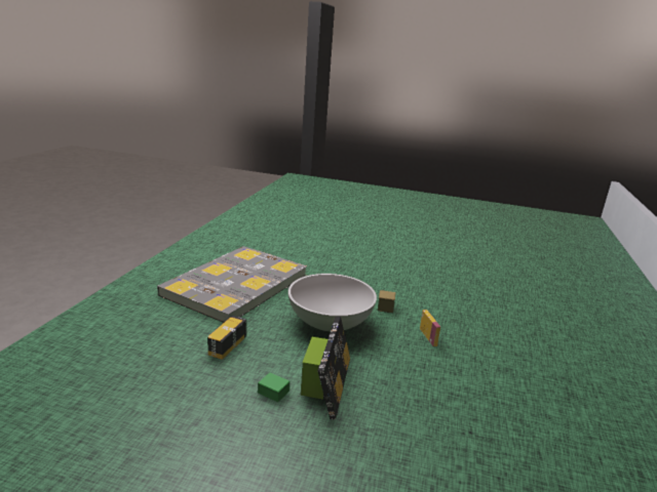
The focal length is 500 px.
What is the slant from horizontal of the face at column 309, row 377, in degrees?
90

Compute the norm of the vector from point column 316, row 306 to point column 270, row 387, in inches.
9.8

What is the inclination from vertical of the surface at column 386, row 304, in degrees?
0

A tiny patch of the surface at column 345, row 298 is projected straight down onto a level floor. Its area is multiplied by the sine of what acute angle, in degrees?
44

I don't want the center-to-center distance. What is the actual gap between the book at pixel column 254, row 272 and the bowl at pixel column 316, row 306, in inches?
2.7

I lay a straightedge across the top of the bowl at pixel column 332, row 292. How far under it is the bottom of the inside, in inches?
2.3

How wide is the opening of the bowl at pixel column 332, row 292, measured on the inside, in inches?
5.7

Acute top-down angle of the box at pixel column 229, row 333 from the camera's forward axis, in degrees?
20

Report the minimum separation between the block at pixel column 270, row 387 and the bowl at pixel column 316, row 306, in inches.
4.9

